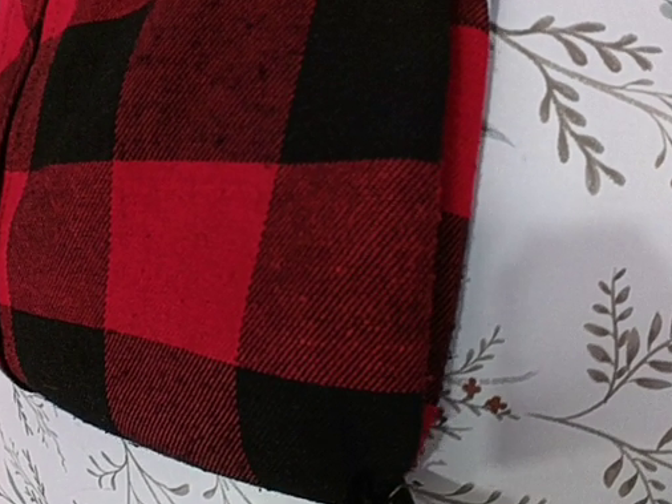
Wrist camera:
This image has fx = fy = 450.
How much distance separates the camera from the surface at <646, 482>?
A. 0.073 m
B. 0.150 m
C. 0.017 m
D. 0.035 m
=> A
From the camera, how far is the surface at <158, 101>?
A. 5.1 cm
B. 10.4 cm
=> B
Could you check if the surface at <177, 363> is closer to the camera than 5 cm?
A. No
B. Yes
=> A
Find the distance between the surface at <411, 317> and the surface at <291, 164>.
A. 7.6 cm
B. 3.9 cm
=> B
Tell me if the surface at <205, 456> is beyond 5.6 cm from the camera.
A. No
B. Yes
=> B
